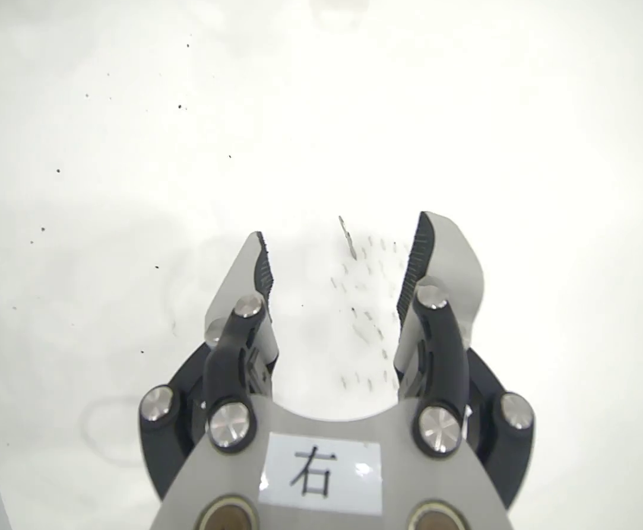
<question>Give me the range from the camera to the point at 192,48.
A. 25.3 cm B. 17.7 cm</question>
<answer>B. 17.7 cm</answer>
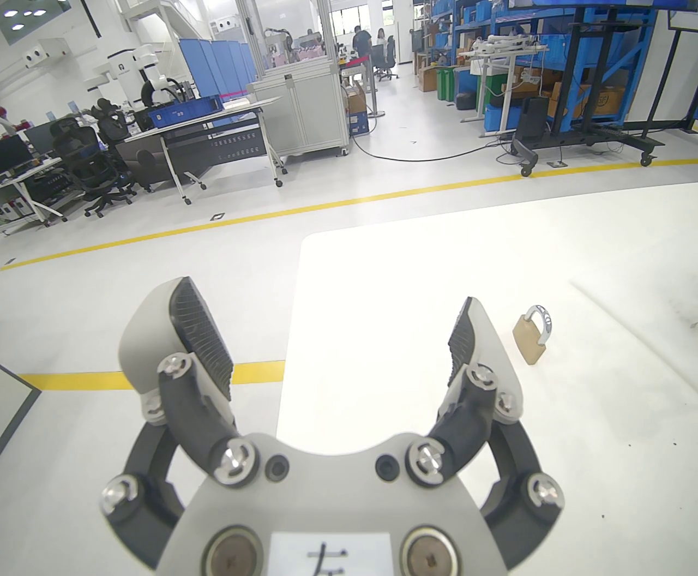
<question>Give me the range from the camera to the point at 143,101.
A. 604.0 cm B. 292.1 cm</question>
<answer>B. 292.1 cm</answer>
